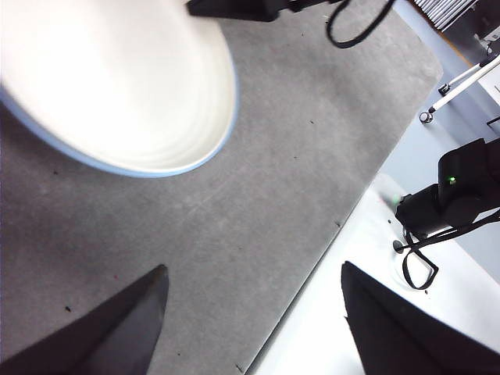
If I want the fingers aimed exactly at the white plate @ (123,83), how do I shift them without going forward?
Go 10.9 cm left and 4.9 cm up.

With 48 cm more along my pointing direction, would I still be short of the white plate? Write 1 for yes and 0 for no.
0

